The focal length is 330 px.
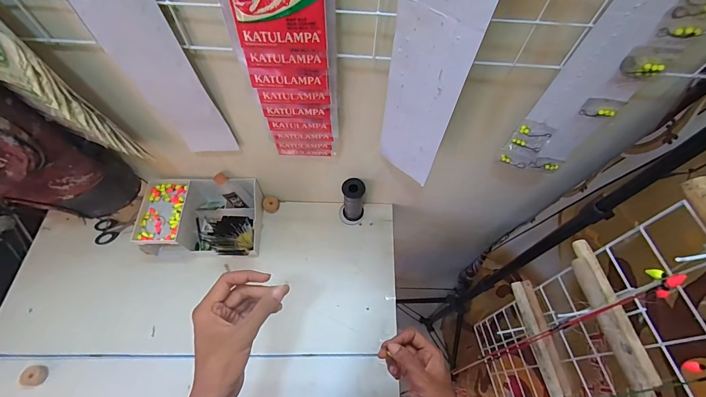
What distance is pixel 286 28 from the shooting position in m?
0.364

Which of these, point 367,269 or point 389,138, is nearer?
point 389,138

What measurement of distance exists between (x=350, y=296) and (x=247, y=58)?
499 millimetres

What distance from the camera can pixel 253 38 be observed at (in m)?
0.373

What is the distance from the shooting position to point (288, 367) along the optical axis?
2.087 feet

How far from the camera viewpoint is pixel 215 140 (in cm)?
57.2

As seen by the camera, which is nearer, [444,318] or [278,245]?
[278,245]

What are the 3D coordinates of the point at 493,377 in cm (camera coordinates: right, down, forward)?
(34.3, 43.7, 80.4)

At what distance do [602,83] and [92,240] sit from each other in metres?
0.984

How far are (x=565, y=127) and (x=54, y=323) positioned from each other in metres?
1.010

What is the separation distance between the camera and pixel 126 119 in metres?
0.602

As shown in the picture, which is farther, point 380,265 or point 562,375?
point 380,265

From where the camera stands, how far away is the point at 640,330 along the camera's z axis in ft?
1.281

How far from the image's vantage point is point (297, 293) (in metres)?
0.698

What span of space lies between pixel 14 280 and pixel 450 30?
3.182ft

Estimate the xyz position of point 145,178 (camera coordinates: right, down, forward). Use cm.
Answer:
(-44.1, -4.2, 70.0)

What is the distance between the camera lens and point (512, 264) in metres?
0.640

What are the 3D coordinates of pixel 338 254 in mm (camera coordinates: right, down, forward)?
(-33, 127, 747)

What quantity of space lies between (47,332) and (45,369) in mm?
80

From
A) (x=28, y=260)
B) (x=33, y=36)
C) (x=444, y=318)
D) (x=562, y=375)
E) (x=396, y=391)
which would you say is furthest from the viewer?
(x=444, y=318)

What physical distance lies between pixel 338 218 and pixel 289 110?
348 millimetres

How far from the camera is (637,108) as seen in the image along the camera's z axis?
1.733 feet

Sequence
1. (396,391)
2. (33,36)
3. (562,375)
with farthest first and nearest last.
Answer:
(396,391)
(562,375)
(33,36)
